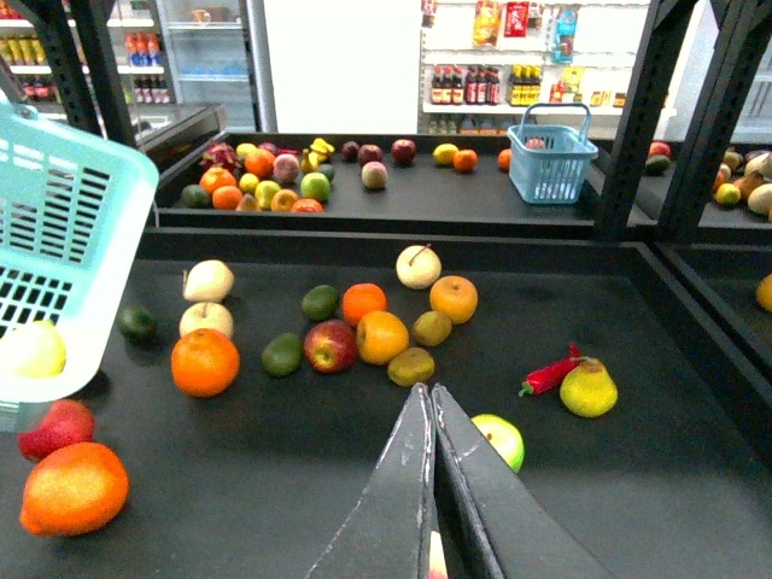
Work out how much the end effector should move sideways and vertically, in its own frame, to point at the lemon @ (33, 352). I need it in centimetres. To line the gripper up with the lemon @ (33, 352) in its own frame, it should move 31.5 centimetres to the left and 18.0 centimetres down.
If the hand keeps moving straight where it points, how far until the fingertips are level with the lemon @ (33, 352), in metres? 0.256 metres in the pointing direction.
